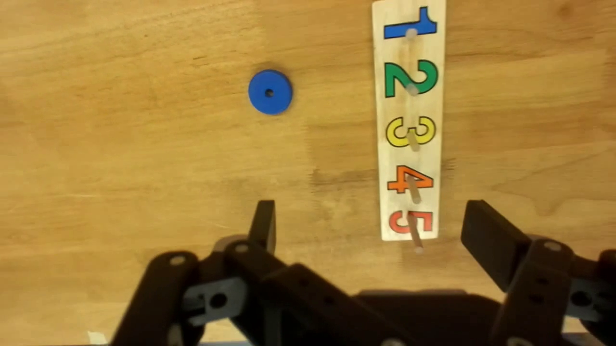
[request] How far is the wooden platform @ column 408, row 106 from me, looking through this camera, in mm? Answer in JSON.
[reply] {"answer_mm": 304}
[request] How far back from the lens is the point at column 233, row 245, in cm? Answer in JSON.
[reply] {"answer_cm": 11.4}
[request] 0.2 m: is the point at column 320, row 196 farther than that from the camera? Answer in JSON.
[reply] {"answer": true}
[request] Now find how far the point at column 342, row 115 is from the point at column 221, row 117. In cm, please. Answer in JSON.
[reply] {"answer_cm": 11.3}
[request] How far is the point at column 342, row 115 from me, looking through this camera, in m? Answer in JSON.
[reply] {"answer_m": 0.317}
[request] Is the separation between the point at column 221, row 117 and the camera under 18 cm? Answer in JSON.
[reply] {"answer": false}
